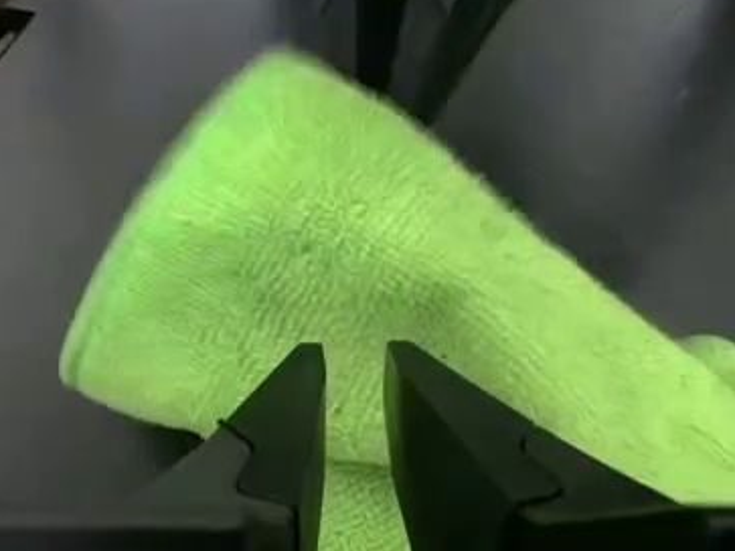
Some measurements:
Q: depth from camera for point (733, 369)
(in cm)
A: 17.3 cm.
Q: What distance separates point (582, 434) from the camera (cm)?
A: 12.2 cm.
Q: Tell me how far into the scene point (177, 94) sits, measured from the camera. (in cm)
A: 25.4 cm.
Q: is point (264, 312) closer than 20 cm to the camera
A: Yes.
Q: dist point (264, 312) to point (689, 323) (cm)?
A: 12.9 cm.
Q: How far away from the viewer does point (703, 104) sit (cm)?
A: 23.2 cm.
